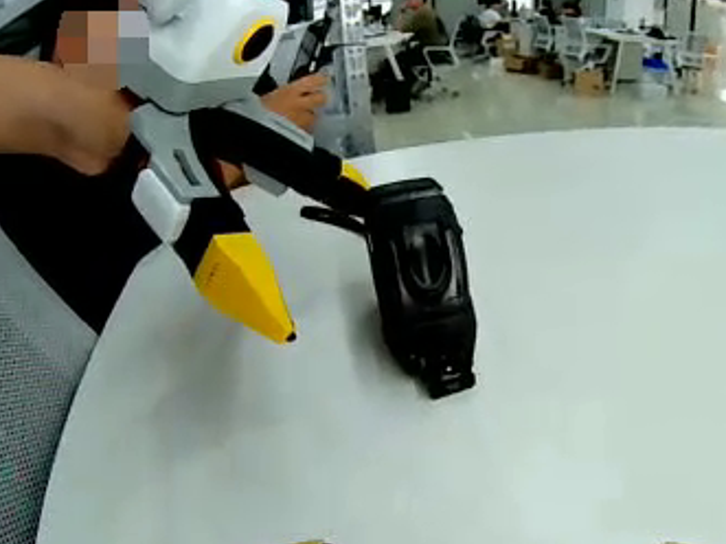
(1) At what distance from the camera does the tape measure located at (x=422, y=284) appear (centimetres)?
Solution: 22.1 centimetres
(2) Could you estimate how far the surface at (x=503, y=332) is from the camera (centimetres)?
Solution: 25.6 centimetres
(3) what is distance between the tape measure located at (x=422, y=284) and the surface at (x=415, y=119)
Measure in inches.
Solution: 150.4 inches
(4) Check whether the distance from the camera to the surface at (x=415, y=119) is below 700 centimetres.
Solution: yes
